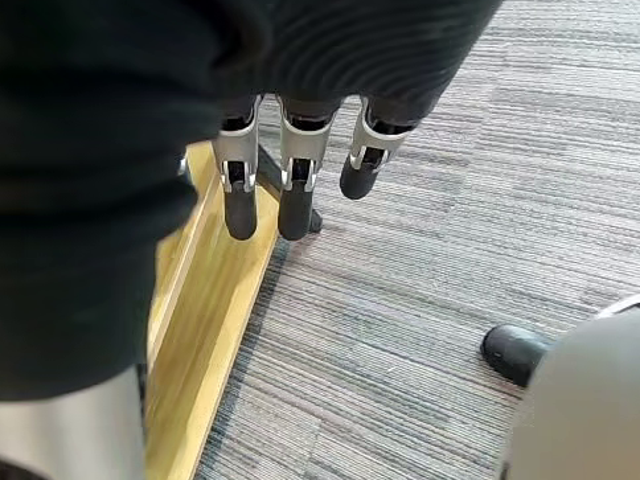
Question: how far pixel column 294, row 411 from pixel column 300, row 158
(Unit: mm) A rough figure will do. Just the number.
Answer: 537

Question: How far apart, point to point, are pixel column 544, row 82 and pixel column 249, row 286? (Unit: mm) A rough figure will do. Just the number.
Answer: 504

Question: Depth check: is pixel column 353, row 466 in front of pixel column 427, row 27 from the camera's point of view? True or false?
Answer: false

